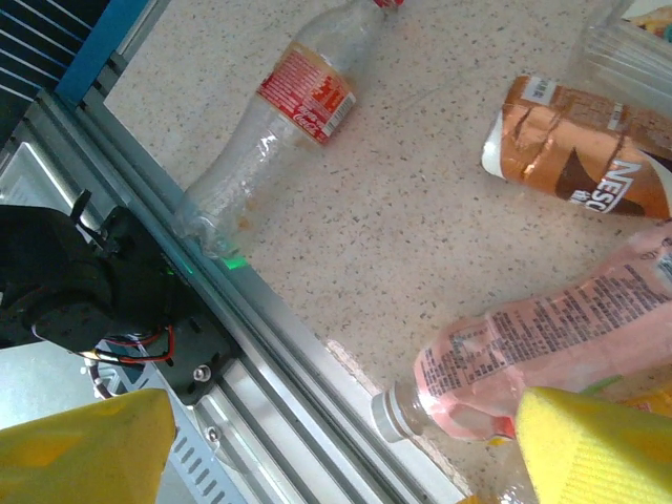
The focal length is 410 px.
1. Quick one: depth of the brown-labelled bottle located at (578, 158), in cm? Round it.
~21 cm
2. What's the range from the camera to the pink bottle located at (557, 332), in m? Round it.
~0.20 m
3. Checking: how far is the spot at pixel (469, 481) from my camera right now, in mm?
~259 mm
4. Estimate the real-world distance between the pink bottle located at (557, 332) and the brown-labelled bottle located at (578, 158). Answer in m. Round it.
~0.09 m
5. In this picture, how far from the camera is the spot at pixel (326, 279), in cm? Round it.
~31 cm
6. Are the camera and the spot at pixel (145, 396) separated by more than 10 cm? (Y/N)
N
